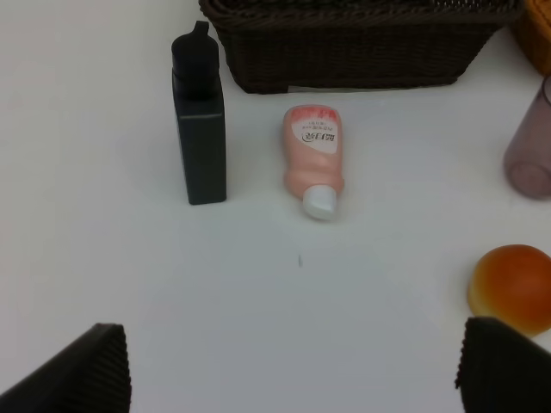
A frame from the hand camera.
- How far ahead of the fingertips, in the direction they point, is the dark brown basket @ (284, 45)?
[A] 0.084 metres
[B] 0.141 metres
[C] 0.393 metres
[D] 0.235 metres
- [C]
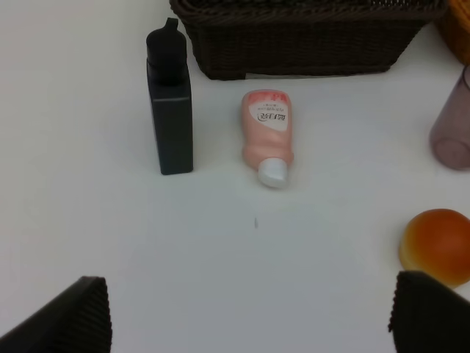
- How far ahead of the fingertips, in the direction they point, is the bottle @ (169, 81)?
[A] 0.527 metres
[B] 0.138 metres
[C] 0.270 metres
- [C]
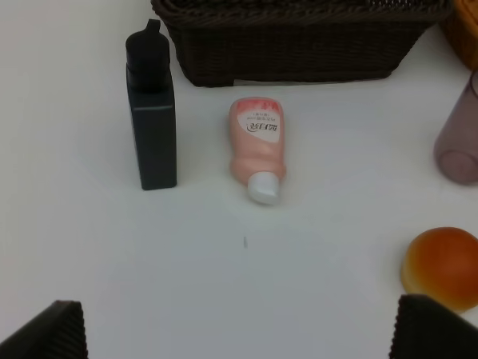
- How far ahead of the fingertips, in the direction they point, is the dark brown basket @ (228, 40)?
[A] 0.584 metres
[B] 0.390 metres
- [B]
